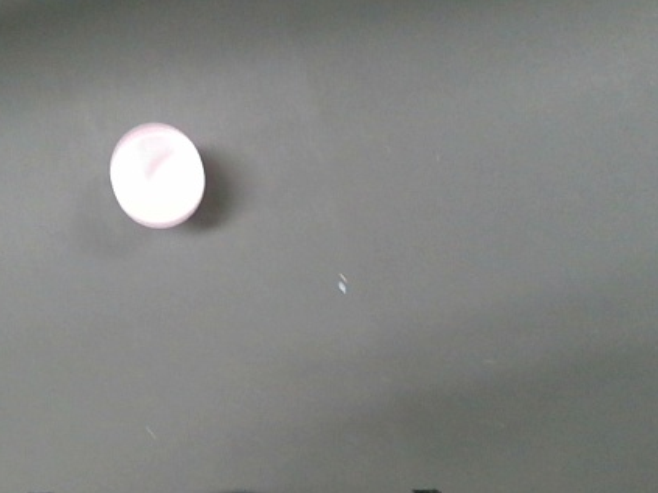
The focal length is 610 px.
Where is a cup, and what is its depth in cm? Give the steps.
Pixel: (157, 174)
Edge pixels: (157, 123), (157, 227)
Size in pixels = 227 - 123 = 104 px
Physical size ~ 8.6 cm
Distance from the camera = focal length * physical size / size in pixels = 610 * 8.6 / 104 = 50.4 cm
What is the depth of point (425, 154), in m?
0.561
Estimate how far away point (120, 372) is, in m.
0.593
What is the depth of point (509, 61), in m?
0.548
